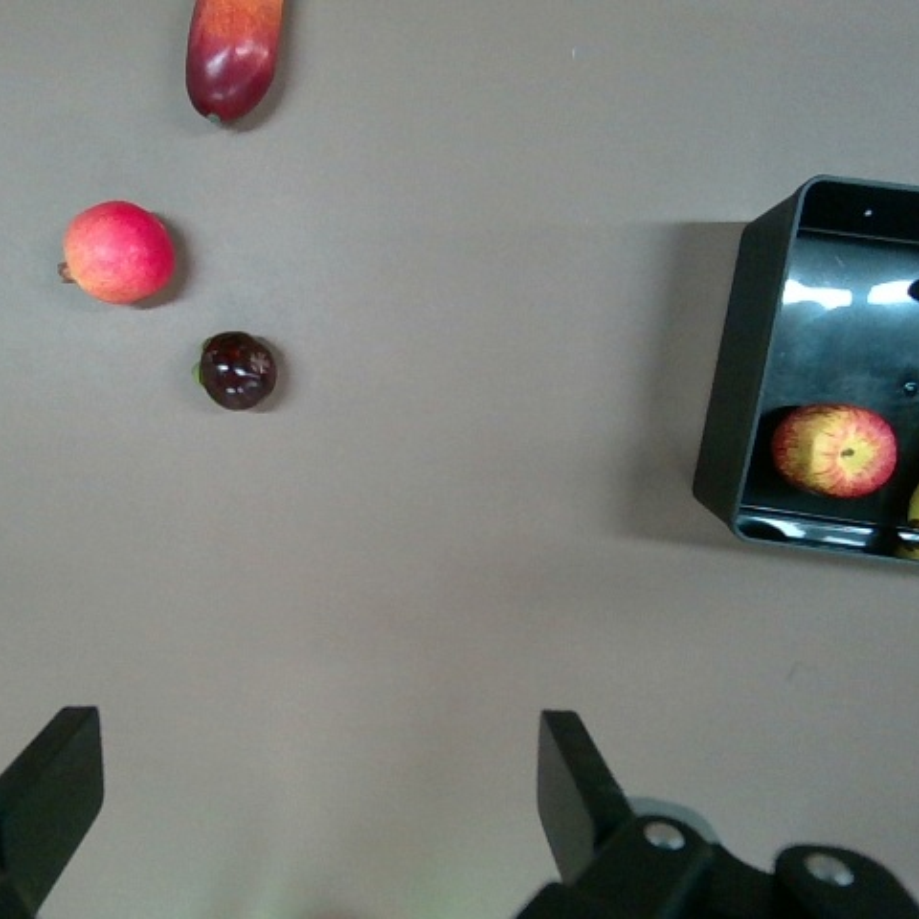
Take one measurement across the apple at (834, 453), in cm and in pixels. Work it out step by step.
Real size ~ 6.6 cm
Opposite edges: (834, 404), (834, 496)
Size in the image = 496 - 404 = 92 px
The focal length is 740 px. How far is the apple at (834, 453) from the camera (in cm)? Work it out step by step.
Distance from the camera = focal length * real size / size in the image = 740 * 6.6 / 92 = 53.1 cm
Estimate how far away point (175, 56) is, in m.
0.58
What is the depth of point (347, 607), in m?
0.63
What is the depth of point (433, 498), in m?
0.61
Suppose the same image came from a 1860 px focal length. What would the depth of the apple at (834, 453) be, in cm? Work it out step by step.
Distance from the camera = focal length * real size / size in the image = 1860 * 6.6 / 92 = 133.4 cm
